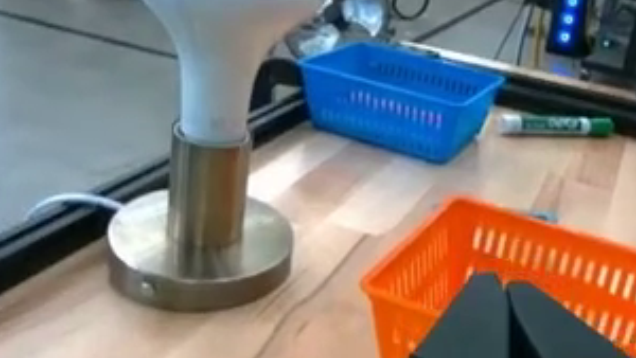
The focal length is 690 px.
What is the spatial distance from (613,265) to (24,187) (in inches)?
81.18

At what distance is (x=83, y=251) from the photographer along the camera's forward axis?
0.403 meters

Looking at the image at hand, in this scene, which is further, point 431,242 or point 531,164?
point 531,164

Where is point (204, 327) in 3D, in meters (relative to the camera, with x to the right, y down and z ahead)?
(-0.053, 0.072, 0.346)

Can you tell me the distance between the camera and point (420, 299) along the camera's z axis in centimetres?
33.3

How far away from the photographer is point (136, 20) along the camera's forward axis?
3.887 meters

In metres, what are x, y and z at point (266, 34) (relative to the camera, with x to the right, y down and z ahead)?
(-0.022, -0.066, 0.323)

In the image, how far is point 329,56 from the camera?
0.619 metres

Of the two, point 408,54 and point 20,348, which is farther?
point 408,54

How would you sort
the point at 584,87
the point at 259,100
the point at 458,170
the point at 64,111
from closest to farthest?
the point at 458,170
the point at 259,100
the point at 584,87
the point at 64,111

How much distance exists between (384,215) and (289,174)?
0.274ft

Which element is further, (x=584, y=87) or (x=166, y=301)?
(x=584, y=87)

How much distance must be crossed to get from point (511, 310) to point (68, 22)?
3951mm

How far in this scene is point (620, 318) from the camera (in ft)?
1.076

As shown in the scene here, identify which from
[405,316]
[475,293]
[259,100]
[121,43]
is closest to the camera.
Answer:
[475,293]

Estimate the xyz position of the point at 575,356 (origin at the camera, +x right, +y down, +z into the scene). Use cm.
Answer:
(2.9, 2.0, 7.3)

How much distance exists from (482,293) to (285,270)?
294 mm

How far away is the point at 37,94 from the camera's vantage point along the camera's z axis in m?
2.811

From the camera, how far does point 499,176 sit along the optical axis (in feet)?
1.750

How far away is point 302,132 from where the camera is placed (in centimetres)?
58.5

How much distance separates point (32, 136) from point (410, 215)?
2235 mm

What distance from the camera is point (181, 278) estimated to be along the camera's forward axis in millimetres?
353

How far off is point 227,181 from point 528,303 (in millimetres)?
285
